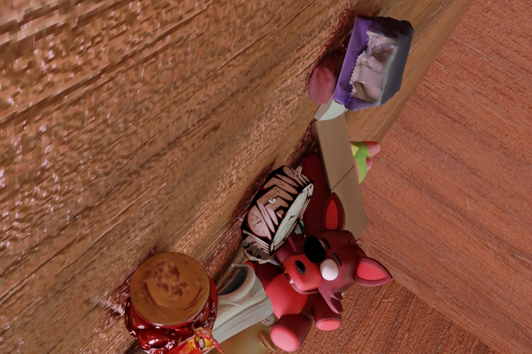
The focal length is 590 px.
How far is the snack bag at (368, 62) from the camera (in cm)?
70.3
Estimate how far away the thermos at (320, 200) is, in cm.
96.5
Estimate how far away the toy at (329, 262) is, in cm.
86.6
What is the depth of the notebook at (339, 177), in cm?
93.2
